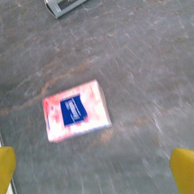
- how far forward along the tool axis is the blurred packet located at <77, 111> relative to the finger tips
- Approx. 0.086 m.
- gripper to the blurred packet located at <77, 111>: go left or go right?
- Left, that's it.
